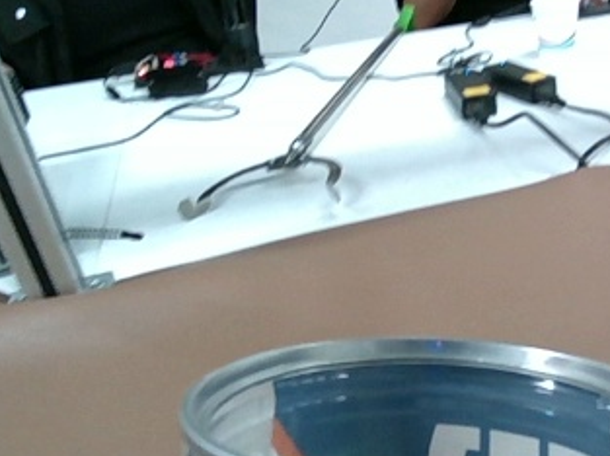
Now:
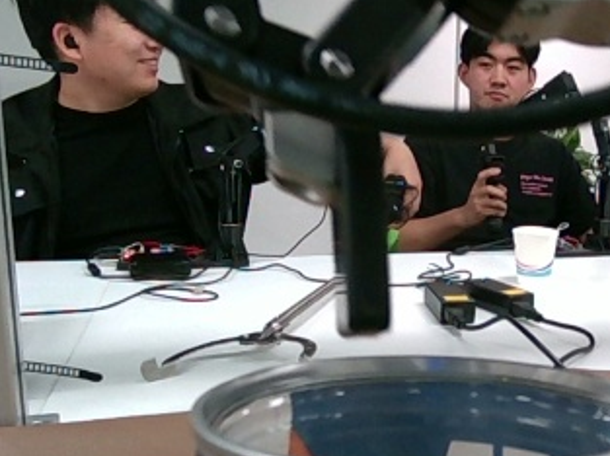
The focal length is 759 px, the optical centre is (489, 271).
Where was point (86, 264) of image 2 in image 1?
[105, 85]
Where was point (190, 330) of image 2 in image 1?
[218, 156]
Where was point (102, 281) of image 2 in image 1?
[124, 105]
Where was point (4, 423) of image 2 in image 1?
[64, 290]
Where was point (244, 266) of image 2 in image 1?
[260, 69]
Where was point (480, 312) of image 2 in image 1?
[501, 102]
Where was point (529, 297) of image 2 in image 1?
[551, 81]
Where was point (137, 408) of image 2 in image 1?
[183, 254]
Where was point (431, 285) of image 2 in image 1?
[451, 73]
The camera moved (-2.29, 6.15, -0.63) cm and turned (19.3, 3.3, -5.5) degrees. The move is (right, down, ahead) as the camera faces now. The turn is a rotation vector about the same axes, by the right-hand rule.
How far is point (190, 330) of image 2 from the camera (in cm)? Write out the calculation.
Match in image 1: (218, 156)
Lens distortion: small
With the camera's turn undone = (218, 156) rotated by (-19.3, -3.3, 5.5) degrees = (167, 386)
Shift in y = 386 - 330 = 56 px
Pixels from centre = 386 - 271 = 115 px
Depth = (focal length * move down - pixels from centre * move ahead) / shift = (759 * 6.15 - 115 * (-0.63)) / 56 = (4667.85 - (-72.45)) / 56 = 4740.3 / 56 = 84.6 cm
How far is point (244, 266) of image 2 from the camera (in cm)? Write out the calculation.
Match in image 1: (260, 69)
Lens distortion: small
With the camera's turn undone = (260, 69) rotated by (-19.3, -3.3, 5.5) degrees = (228, 305)
Shift in y = 305 - 266 = 39 px
Pixels from centre = 305 - 271 = 34 px
Depth = (focal length * move down - pixels from centre * move ahead) / shift = (759 * 6.15 - 34 * (-0.63)) / 39 = (4667.85 - (-21.42)) / 39 = 4689.27 / 39 = 120.2 cm
